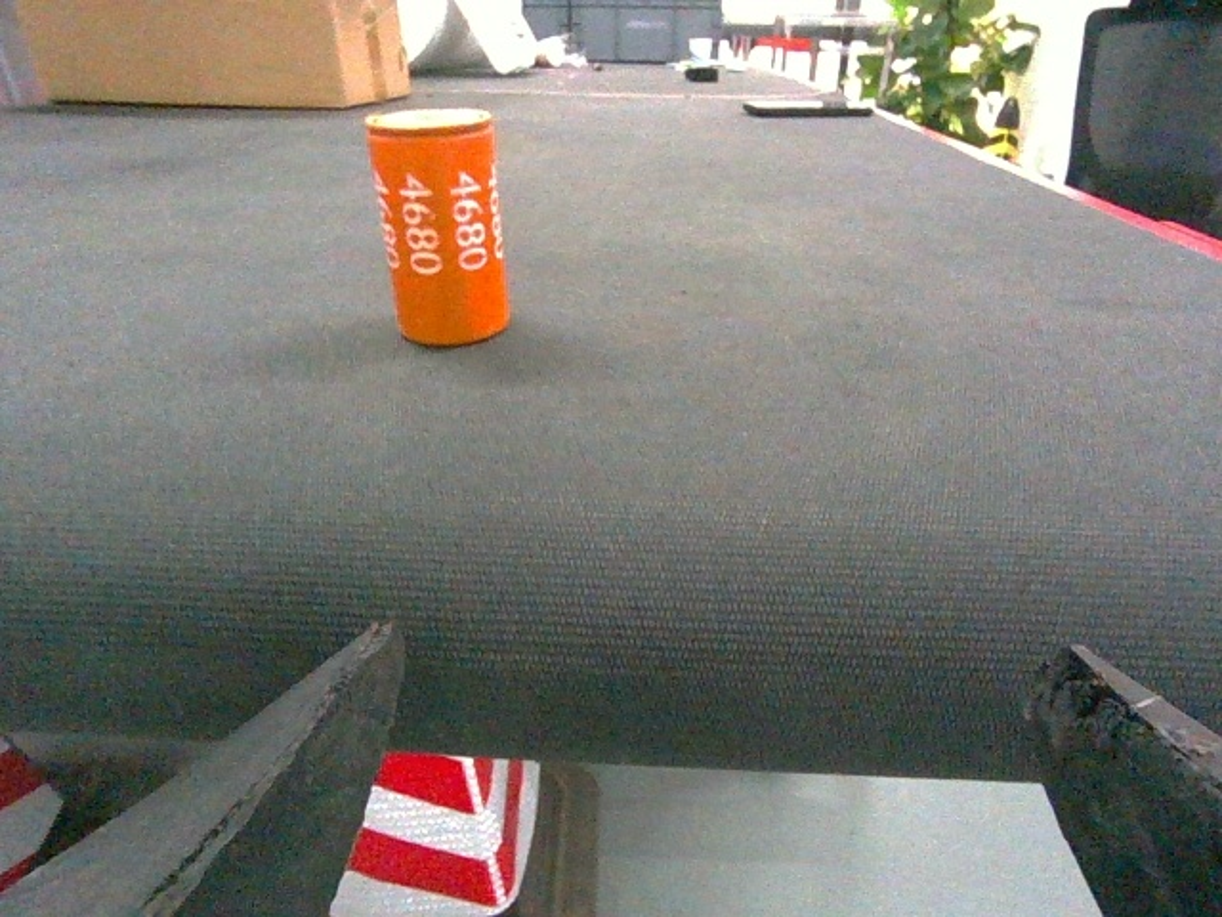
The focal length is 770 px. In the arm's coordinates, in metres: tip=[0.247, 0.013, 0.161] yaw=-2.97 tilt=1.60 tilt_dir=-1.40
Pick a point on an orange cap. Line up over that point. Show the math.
Orange cap: at (438, 226)
Where the gripper would land: (677, 867)
Offset right in the image ≈ -0.080 m
Offset up in the image ≈ 0.215 m
Image right, in the arm's axes = (cos(yaw), sin(yaw)) = (cos(-2.97), sin(-2.97)) = (-0.985, -0.171)
Image up, in the arm's axes = (-sin(yaw), cos(yaw)) = (0.171, -0.985)
Move = offset right · image right + offset up · image up = -0.080 · (-0.985, -0.171) + 0.215 · (0.171, -0.985) = (0.116, -0.198) m
Goal = tip + move = (0.247, 0.013) + (0.116, -0.198) = (0.363, -0.185) m
Distance to move = √(0.116² + (-0.198)²) = 0.229 m
Lined up before the move (within 0.02 m)? 0.229 ≥ 0.02, so no
